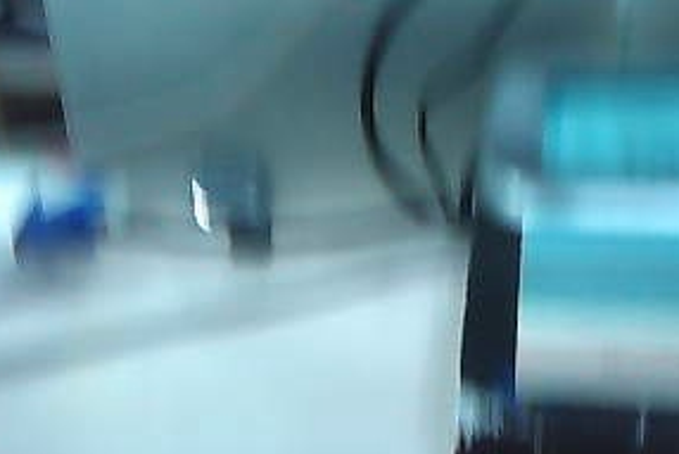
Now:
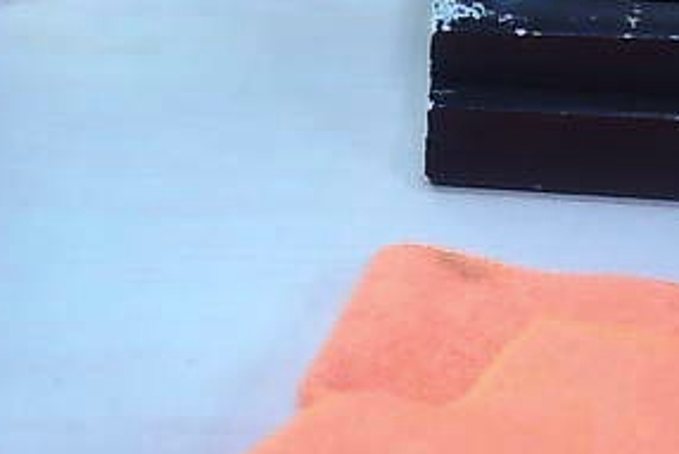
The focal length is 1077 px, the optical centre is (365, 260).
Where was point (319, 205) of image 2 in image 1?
out of view
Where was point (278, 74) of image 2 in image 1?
[310, 449]
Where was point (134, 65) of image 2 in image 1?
[174, 440]
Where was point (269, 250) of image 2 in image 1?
out of view
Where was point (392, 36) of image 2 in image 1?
[413, 402]
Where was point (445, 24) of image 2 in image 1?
[466, 437]
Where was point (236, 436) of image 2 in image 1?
out of view
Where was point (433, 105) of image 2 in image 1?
out of view
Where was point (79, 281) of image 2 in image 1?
out of view
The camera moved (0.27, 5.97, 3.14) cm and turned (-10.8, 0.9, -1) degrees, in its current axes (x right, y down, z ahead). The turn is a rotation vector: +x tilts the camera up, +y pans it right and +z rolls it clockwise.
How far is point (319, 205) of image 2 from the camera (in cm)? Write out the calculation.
In image 1: out of view, so can't triangulate
Estimated depth ≈ 32.4 cm
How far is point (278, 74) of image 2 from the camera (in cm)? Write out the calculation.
In image 1: (310, 449)
Lens distortion: small
Without the rotation = (310, 449) rotated by (10.8, -0.9, 1) degrees = (292, 243)
Parallax in y = 243 − 74 = 169 px
Pixels from centre = 243 − 260 = -17 px
Depth = (focal length × move down − pixels from centre × move ahead) / parallax = (1077 × 5.97 − (-17) × 3.14) / 169 = (6429.69 − (-53.38)) / 169 = 6483.07 / 169 = 38.4 cm
